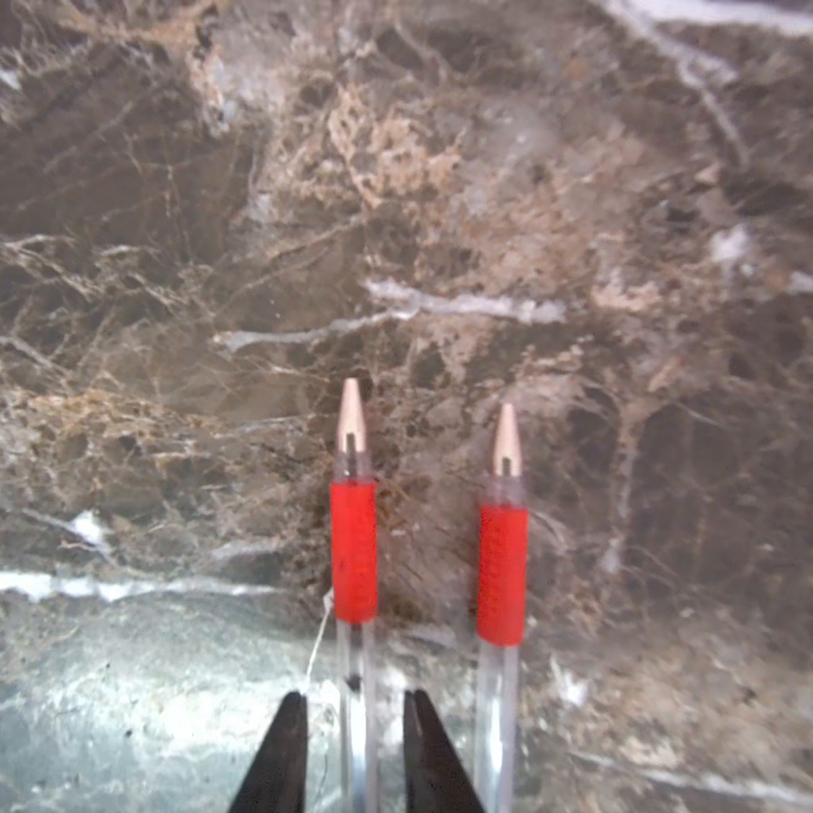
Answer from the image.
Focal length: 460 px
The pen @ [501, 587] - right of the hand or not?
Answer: yes
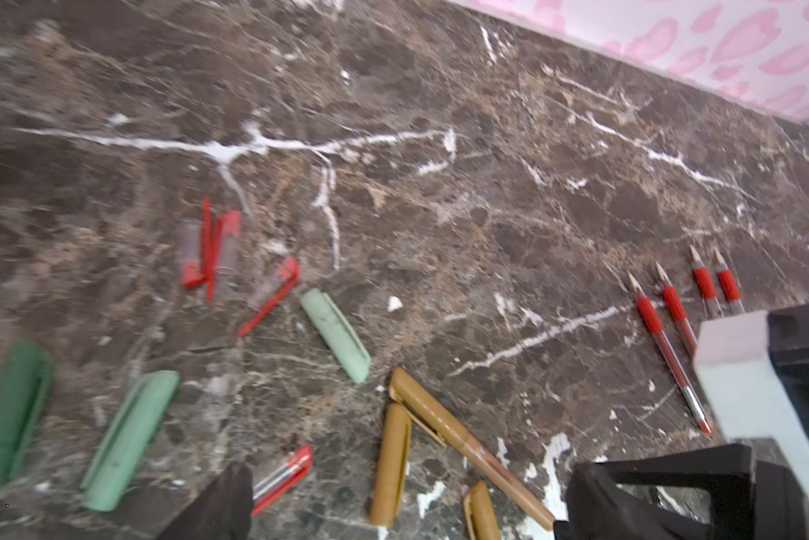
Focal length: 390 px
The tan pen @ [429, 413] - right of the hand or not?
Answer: yes
